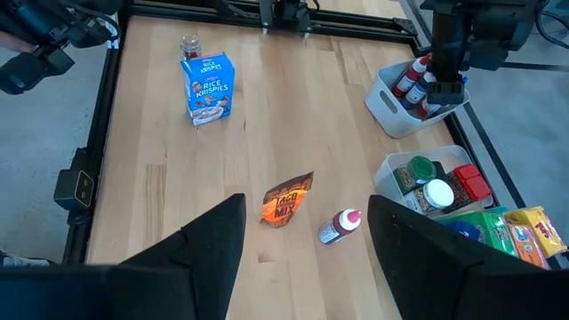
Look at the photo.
how wide the blue cereal box @ x=208, y=70 is, in centimeters? Just about 8.0 centimetres.
Need depth of the green box @ x=486, y=219 from the camera. Report lengths in centimeters. The camera is 42.1 centimetres from the green box @ x=486, y=219.
The brown packet @ x=283, y=198 to the green box @ x=486, y=219, how far, in centimeters? The distance is about 30.2 centimetres.
